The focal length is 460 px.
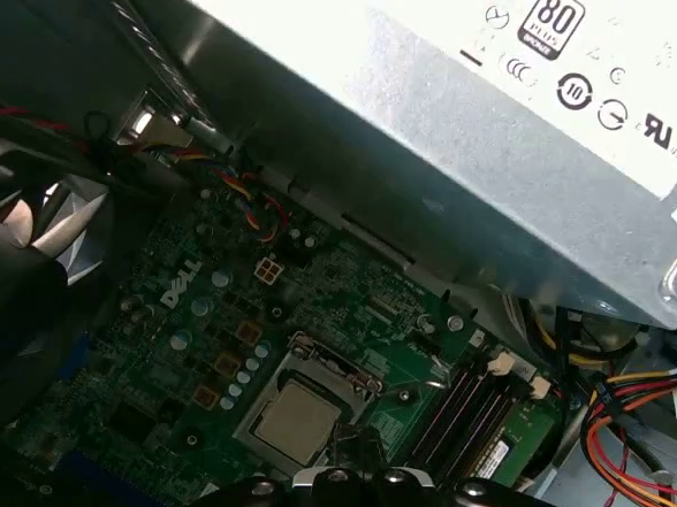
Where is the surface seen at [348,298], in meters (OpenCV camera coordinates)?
(0.005, 0.022, 0.225)

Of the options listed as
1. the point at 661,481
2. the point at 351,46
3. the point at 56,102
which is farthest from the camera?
the point at 661,481

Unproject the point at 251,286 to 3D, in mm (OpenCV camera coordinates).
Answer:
(-42, 16, 221)

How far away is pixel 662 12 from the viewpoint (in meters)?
0.086

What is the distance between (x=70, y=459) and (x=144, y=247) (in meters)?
0.107

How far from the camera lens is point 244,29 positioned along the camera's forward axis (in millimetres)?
81

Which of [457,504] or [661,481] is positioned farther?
[661,481]

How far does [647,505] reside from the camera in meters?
0.191

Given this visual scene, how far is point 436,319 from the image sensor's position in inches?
8.95

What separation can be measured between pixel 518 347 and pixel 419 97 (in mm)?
203

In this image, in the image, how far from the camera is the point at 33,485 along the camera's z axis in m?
0.186

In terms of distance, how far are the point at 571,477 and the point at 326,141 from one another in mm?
230

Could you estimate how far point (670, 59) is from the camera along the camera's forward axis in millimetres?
86

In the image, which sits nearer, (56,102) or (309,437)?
(56,102)

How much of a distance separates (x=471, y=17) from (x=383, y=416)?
7.43 inches

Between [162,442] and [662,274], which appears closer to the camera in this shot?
[662,274]

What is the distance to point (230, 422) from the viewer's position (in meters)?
0.220

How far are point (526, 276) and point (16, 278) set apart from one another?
0.425 feet

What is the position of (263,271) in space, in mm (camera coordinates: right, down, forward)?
(-36, 9, 215)

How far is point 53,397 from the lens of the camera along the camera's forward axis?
215 mm

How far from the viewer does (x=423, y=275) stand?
234mm

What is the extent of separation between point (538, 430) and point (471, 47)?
7.10 inches

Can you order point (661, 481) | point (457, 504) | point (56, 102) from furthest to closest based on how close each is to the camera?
1. point (661, 481)
2. point (56, 102)
3. point (457, 504)
